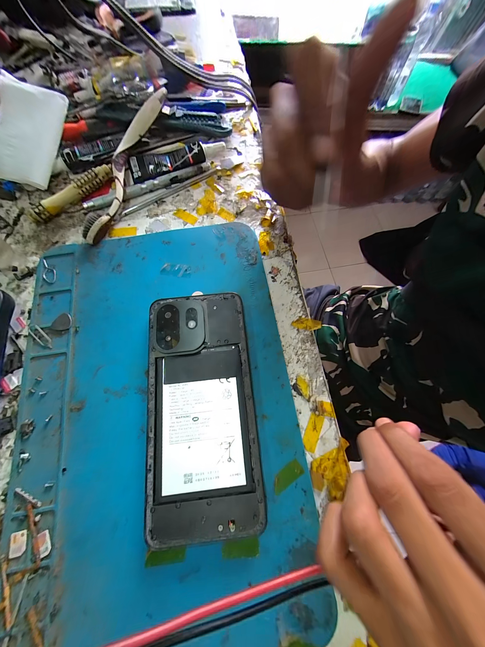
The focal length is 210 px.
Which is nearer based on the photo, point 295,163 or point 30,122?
point 295,163

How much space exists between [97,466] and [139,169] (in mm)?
263

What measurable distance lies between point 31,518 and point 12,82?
361 mm

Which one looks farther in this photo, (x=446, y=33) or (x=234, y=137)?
(x=446, y=33)

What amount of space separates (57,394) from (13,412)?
3.2cm

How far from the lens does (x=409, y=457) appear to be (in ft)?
0.319

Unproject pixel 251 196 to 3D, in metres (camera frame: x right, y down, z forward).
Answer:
(0.009, -0.129, 0.210)

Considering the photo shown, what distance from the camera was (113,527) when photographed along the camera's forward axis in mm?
132

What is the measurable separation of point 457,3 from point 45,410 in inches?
79.65

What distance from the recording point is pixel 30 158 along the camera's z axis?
196mm

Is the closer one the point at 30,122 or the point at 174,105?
the point at 30,122

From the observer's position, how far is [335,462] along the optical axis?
0.145 metres

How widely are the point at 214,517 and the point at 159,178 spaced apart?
0.939 feet

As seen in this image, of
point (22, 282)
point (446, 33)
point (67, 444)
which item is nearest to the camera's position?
point (67, 444)

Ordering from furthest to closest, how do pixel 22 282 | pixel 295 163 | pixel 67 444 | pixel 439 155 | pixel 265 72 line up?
pixel 265 72
pixel 439 155
pixel 22 282
pixel 67 444
pixel 295 163

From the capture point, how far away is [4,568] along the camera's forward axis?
0.125 meters

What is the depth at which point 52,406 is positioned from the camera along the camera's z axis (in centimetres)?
15.2

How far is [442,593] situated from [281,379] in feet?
0.358

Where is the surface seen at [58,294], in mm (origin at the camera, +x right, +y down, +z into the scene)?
(-159, -25, 179)

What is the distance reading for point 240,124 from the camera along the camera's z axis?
0.246 m

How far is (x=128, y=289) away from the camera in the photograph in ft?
0.594

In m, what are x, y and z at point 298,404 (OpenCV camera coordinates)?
(0.042, 0.061, 0.155)

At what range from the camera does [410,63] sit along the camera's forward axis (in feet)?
2.486
